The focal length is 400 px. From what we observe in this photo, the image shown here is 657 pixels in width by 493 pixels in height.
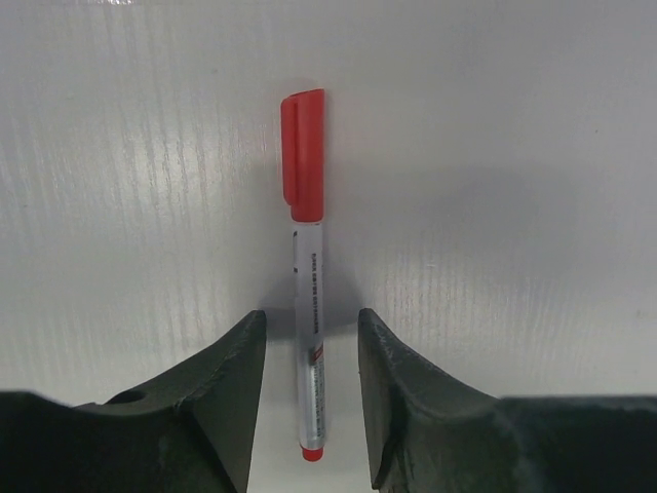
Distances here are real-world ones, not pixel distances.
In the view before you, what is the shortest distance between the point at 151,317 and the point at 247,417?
6.2cm

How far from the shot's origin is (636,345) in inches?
6.60

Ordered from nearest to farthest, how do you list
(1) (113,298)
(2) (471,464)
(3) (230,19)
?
(2) (471,464)
(3) (230,19)
(1) (113,298)

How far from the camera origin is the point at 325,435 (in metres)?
0.17

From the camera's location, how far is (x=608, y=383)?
6.79 inches

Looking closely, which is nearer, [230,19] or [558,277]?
[230,19]

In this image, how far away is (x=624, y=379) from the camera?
0.565 ft

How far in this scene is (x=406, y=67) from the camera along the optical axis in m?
0.13

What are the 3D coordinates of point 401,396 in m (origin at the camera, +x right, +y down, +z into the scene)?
(0.012, 0.027, 0.073)

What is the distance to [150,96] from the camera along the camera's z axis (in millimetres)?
125

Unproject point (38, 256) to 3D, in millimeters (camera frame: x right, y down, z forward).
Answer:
(-102, 2, 136)

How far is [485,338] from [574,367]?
45 millimetres

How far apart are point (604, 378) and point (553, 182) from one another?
9.3 centimetres

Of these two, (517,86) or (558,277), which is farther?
(558,277)

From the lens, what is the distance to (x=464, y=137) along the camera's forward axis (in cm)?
13.7

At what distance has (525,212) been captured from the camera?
0.479 ft

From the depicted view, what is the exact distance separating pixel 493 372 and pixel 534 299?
35 mm

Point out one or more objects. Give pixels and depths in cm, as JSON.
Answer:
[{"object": "tabletop", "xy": [513, 154], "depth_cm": 14.0}, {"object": "pen", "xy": [308, 298], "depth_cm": 14.4}]
